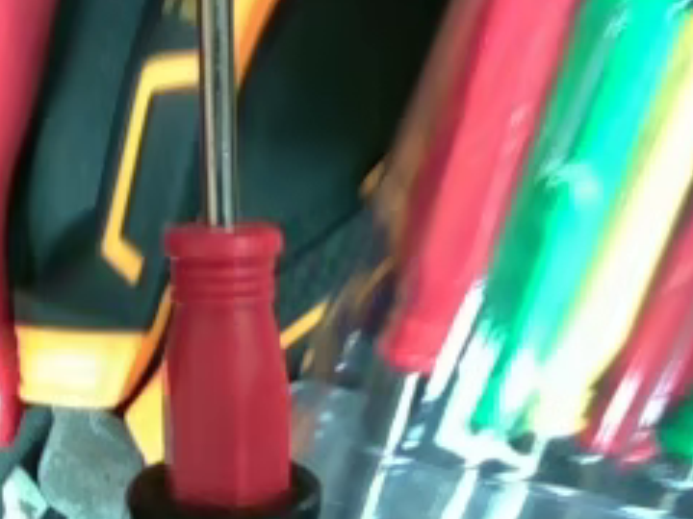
Camera distance of pixel (x=636, y=200) (metres)?
0.116
How far is pixel (x=544, y=90) from me, looking through this camera (metres)?
0.113
I'd like the distance from the camera to pixel (x=365, y=307). [metres]
0.122
If you stretched a string from pixel (x=365, y=307) straight to pixel (x=88, y=30), how long would it be (metres)?
0.055
Is pixel (x=44, y=321) less than 0.05 m away from where the picture was taken?
no
Estimate the distance from the camera to pixel (x=88, y=30). [metres]
0.132
please estimate depth for pixel (x=18, y=318)
[metres]
0.124
